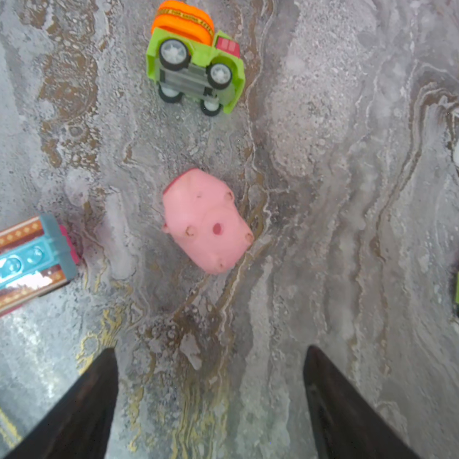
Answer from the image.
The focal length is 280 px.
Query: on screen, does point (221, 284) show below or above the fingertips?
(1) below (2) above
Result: 2
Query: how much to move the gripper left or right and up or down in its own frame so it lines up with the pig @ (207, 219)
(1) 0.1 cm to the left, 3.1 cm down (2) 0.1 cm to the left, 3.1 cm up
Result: 2
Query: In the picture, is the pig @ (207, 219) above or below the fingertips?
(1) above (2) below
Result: 1
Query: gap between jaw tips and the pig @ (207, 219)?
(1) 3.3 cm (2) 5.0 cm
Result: 2
